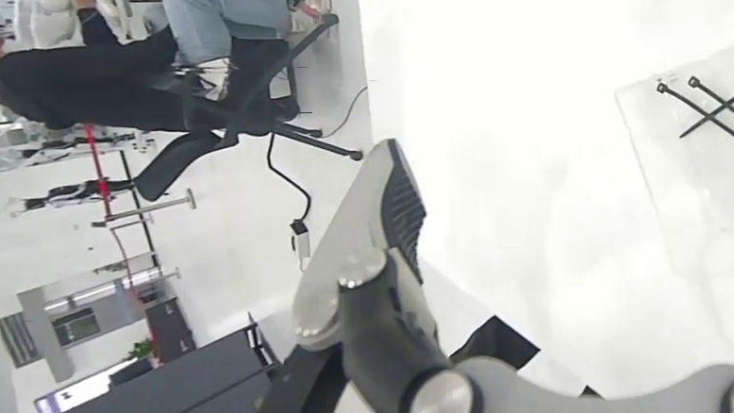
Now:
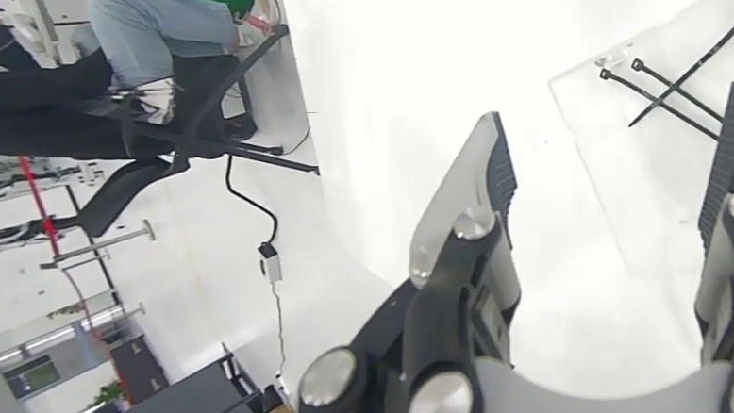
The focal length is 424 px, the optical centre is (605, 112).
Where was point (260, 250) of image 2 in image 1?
[292, 226]
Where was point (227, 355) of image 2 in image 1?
[252, 325]
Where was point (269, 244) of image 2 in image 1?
[301, 221]
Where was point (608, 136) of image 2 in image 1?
[662, 145]
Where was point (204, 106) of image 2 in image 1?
[255, 86]
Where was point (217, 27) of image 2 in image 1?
[273, 13]
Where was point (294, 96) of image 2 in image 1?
[337, 83]
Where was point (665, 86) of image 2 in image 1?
[718, 103]
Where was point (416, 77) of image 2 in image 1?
[479, 76]
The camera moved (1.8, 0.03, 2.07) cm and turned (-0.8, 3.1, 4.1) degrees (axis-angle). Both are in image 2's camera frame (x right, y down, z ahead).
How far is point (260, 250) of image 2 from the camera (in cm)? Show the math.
In image 1: (292, 226)
Lens distortion: small
With the camera's turn undone = (292, 226) rotated by (0.8, -3.1, -4.1) degrees = (266, 248)
Disparity in x = 266 - 260 = 6 px, too small to triangulate
Estimated depth: about 281.5 cm
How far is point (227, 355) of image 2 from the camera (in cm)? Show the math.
In image 1: (252, 325)
Lens distortion: small
With the camera's turn undone = (252, 325) rotated by (0.8, -3.1, -4.1) degrees = (231, 354)
Disparity in x = 231 - 227 = 4 px, too small to triangulate
Estimated depth: about 380.4 cm
